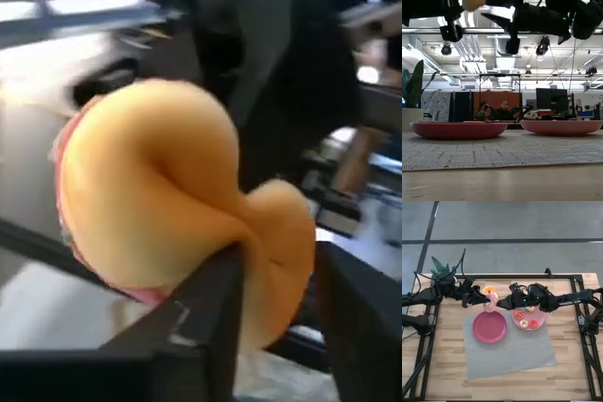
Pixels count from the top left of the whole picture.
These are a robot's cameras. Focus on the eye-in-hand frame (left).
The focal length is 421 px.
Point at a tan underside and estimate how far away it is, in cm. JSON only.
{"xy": [184, 201], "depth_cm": 10.1}
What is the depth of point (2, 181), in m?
3.32
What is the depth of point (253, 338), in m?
0.11
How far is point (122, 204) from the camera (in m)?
0.10
